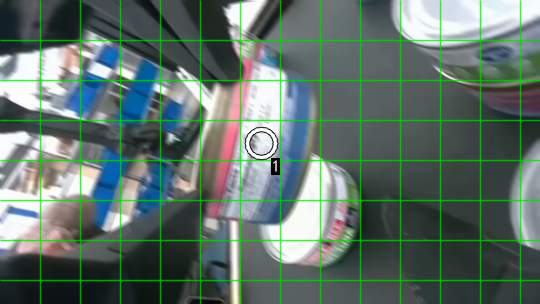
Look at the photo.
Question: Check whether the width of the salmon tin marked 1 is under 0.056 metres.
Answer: Yes.

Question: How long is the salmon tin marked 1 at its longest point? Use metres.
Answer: I'd guess 0.069 metres.

